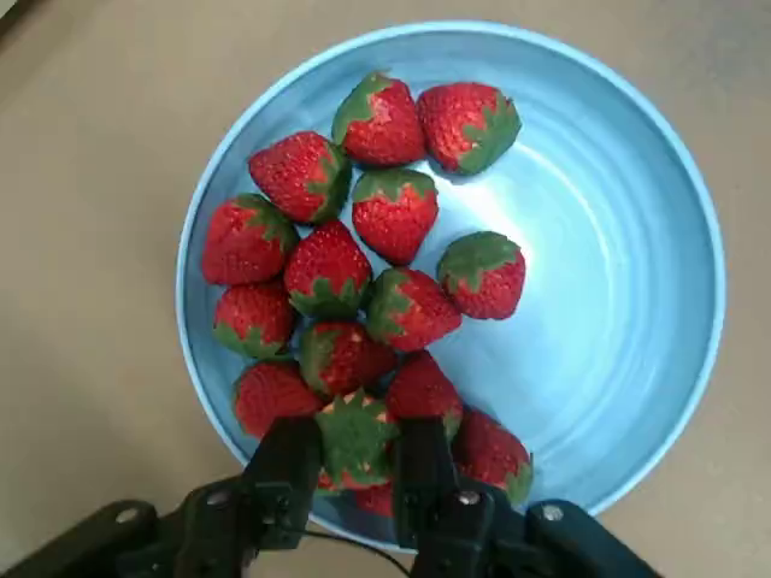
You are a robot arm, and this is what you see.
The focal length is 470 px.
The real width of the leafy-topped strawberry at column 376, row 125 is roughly 1.2 inches.
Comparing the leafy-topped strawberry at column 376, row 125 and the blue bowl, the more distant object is the blue bowl.
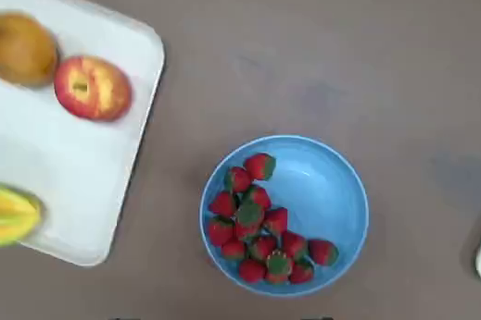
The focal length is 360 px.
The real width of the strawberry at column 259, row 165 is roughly 1.3 inches.
